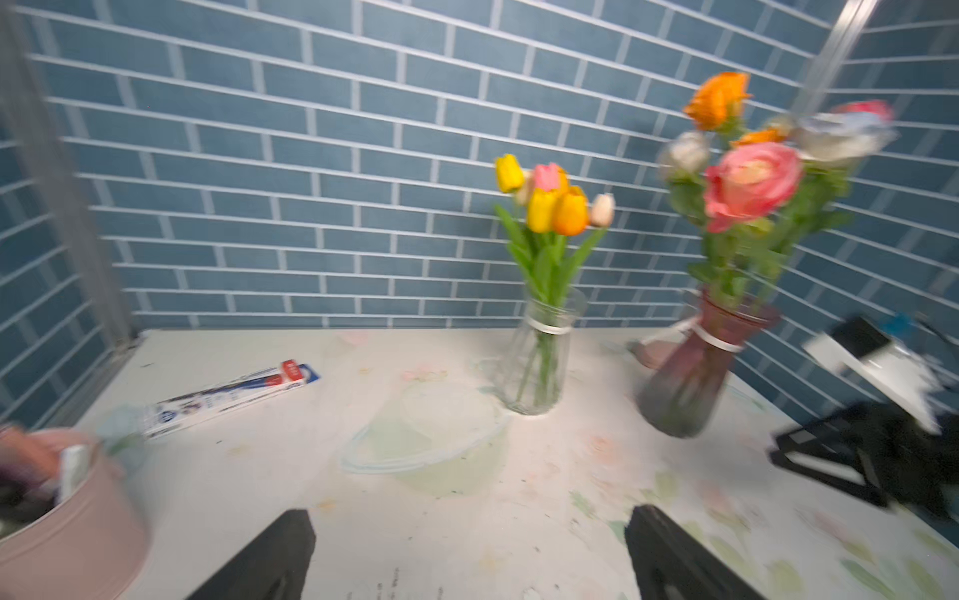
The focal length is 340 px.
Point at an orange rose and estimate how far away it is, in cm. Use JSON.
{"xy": [717, 101], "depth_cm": 46.0}
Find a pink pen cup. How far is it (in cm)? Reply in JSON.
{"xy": [75, 555], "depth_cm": 24.0}
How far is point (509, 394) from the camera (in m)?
0.515
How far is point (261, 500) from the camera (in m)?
0.357
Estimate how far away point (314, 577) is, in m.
0.309
